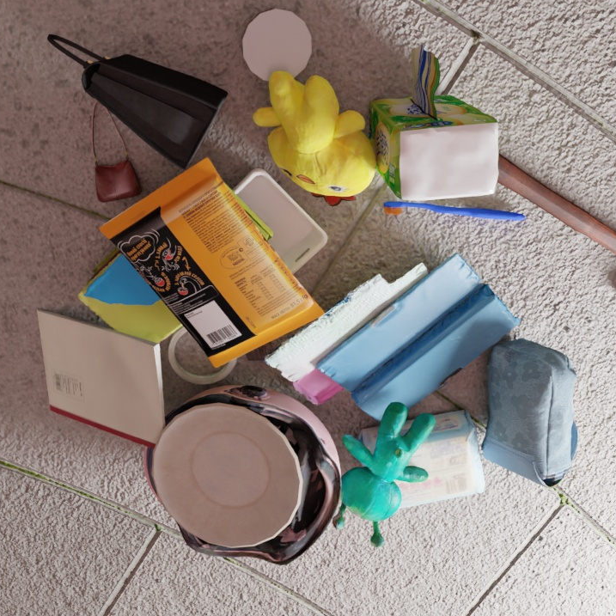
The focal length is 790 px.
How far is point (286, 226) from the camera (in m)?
0.955
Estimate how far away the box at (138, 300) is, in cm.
95.4
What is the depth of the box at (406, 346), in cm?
101.8
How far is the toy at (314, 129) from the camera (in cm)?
89.6
